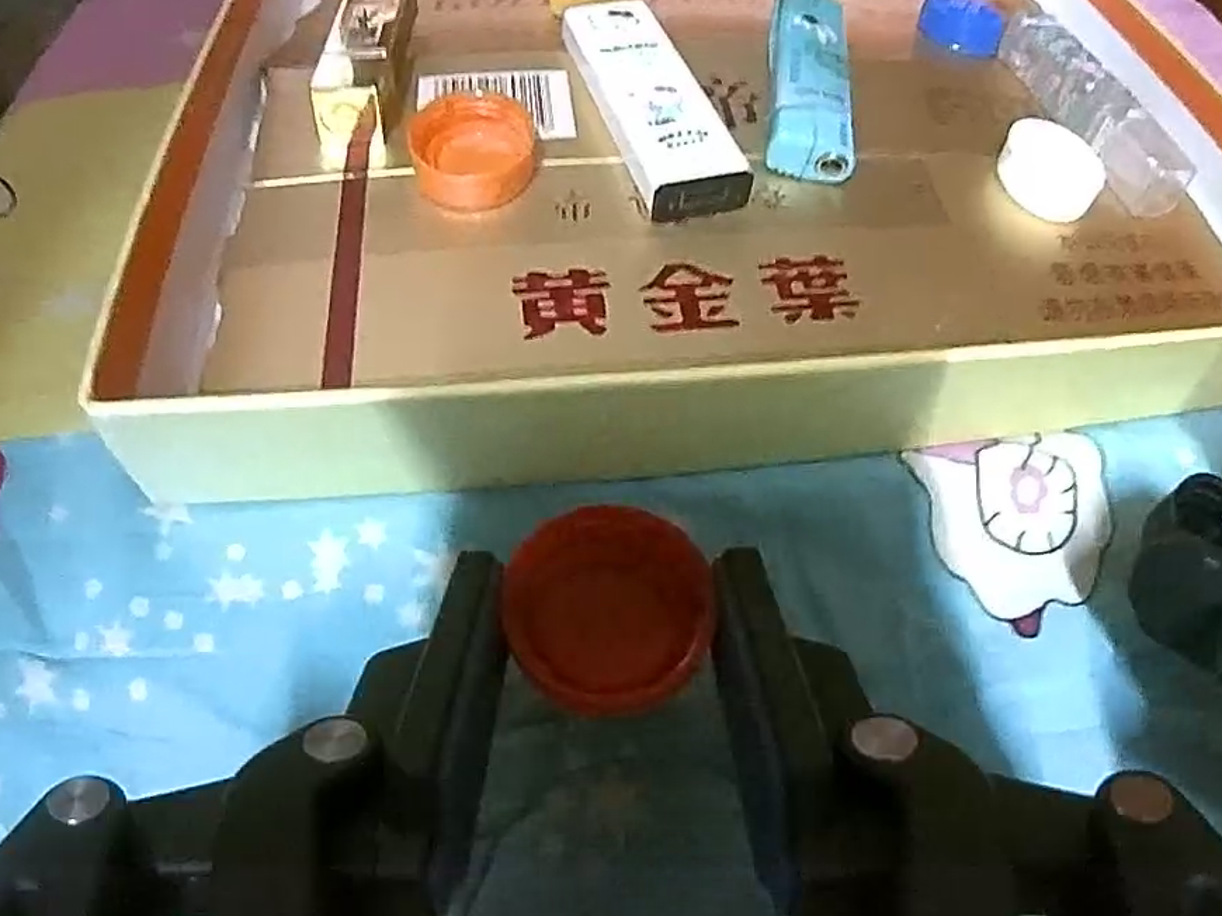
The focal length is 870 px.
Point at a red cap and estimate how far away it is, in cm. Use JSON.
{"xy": [607, 609], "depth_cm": 11.8}
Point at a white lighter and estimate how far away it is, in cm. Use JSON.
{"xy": [659, 110], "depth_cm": 20.4}
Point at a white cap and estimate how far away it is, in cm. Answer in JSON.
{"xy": [1042, 167], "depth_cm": 20.7}
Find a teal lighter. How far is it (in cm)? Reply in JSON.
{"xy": [805, 87], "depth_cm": 21.2}
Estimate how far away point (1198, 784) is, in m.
0.118
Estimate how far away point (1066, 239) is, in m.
0.207
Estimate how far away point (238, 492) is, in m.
0.143
